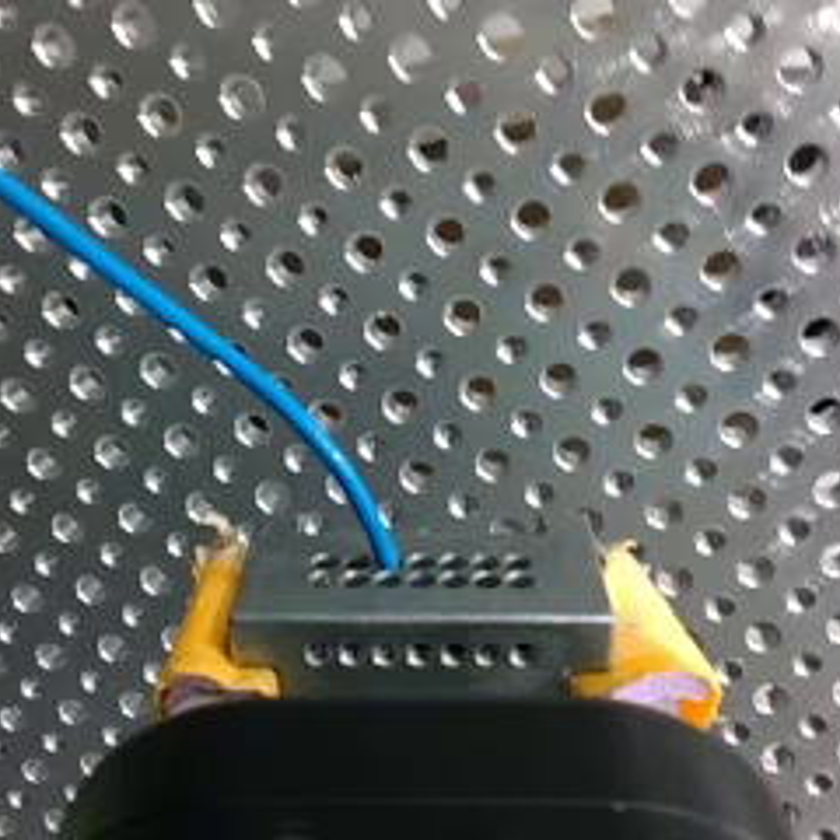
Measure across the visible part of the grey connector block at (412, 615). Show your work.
Physical size ≈ 4.0 cm
Endpoints: (235, 621), (609, 609)
Size in pixels = √((609 - 235)² + (621 - 609)²) = 374 px
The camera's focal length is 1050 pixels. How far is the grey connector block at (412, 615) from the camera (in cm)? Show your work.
Distance = focal length × physical size / size in pixels = 1050 × 4.0 / 374 = 11.2 cm
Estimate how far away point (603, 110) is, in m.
0.234
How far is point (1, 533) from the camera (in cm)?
30.1
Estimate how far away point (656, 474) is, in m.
0.264
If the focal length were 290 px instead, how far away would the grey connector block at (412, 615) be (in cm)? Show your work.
Distance = focal length × physical size / size in pixels = 290 × 4.0 / 374 = 3.1 cm
